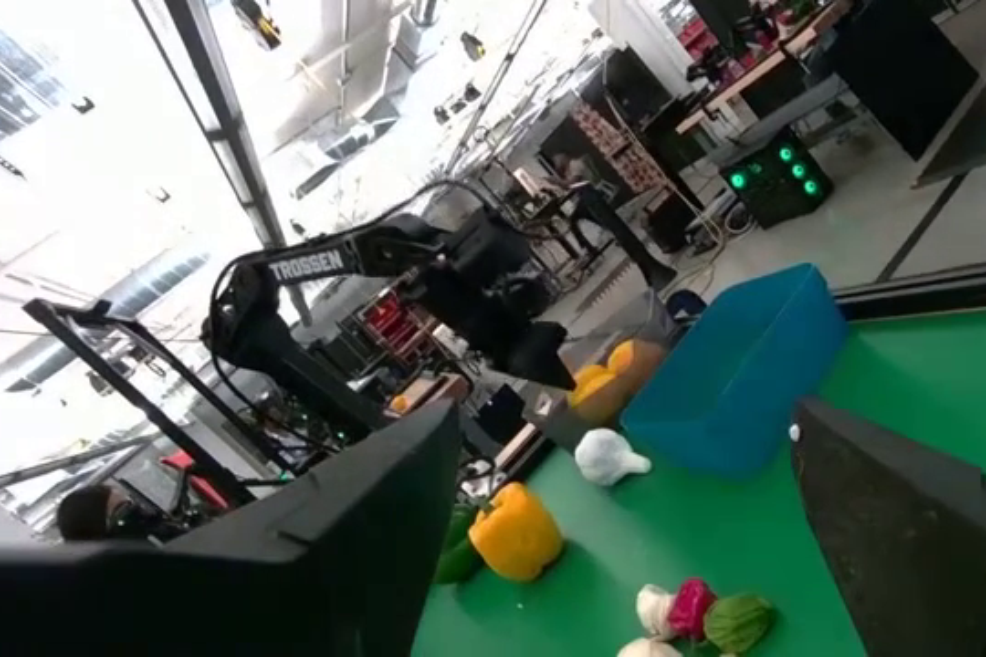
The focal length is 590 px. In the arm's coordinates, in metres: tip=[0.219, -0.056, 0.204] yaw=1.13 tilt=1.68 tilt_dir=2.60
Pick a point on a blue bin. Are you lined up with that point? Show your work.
Blue bin: at (745, 373)
Spot straight below the gripper: below the image
Error right in the image ≈ 0.031 m
Error up in the image ≈ 0.311 m
Image right, in the arm's axes = (cos(yaw), sin(yaw)) = (cos(1.13), sin(1.13)) = (0.427, 0.904)
Image up, in the arm's axes = (-sin(yaw), cos(yaw)) = (-0.904, 0.427)
Move = error right · image right + error up · image up = 0.031 · (0.427, 0.904) + 0.311 · (-0.904, 0.427) = (-0.268, 0.161) m
Target = tip + move = (0.219, -0.056) + (-0.268, 0.161) = (-0.049, 0.105) m
Length of the move = √((-0.268)² + 0.161²) = 0.313 m
Lined up (within 0.02 m)? 0.313 ≥ 0.02, so no
